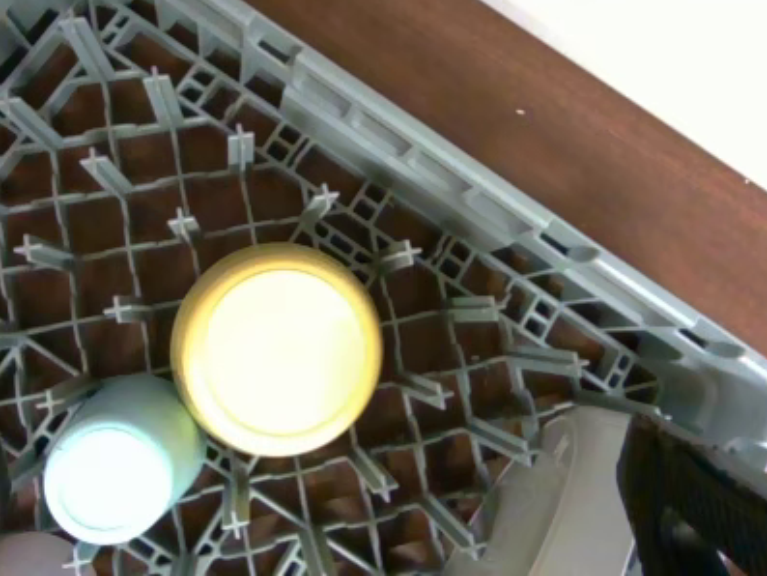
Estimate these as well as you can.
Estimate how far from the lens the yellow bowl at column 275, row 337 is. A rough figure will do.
312 millimeters
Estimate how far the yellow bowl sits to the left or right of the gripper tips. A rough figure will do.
left 21 millimeters
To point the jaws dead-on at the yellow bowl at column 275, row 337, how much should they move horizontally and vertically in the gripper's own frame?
left 21 millimeters / down 113 millimeters
